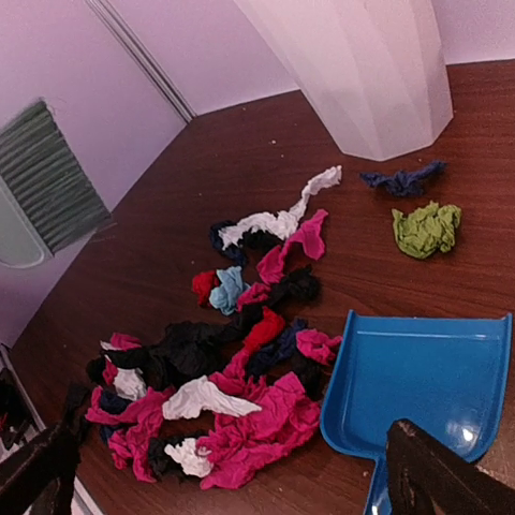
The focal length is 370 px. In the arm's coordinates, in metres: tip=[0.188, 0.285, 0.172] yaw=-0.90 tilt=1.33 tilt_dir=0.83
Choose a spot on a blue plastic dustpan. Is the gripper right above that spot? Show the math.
Blue plastic dustpan: pixel (433, 372)
Going straight down, the gripper lands at: (372, 504)
Offset right in the image ≈ 0.060 m
Offset up in the image ≈ 0.075 m
Image right, in the arm's axes = (cos(yaw), sin(yaw)) = (cos(-0.90), sin(-0.90)) = (0.622, -0.783)
Image up, in the arm's axes = (-sin(yaw), cos(yaw)) = (0.783, 0.622)
Move = offset right * image right + offset up * image up = 0.060 * (0.622, -0.783) + 0.075 * (0.783, 0.622) = (0.096, 0.000) m
Target = tip + move = (0.188, 0.285) + (0.096, 0.000) = (0.284, 0.285) m
Length of the move = sqrt(0.096^2 + 0.000^2) = 0.096 m
Lined up (within 0.02 m)? 0.096 >= 0.02, so no
